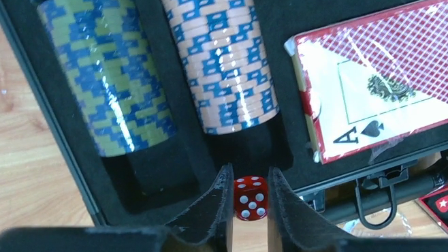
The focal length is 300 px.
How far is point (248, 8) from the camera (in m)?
0.126
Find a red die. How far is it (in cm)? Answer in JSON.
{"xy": [251, 186], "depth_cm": 13.1}
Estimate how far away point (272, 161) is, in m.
0.168
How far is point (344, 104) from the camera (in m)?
0.146
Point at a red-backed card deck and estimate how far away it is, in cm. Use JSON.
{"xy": [383, 64], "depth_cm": 14.4}
